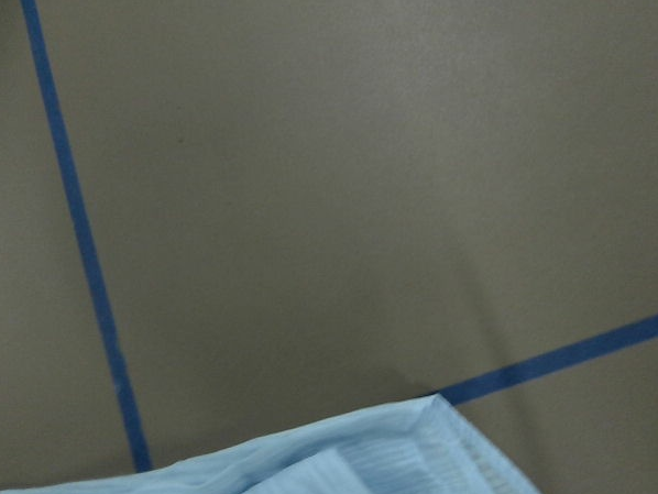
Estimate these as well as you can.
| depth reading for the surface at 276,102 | 294 mm |
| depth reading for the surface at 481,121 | 275 mm |
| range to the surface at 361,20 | 294 mm |
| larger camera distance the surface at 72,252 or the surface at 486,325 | The surface at 72,252 |
